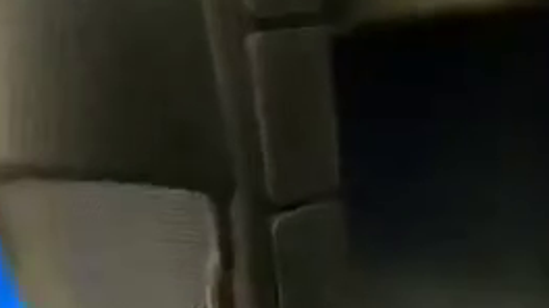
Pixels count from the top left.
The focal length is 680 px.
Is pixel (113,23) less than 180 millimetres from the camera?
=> Yep.
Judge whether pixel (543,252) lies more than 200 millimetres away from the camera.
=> Nope.
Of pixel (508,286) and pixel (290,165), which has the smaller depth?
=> pixel (290,165)
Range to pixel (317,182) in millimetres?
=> 97
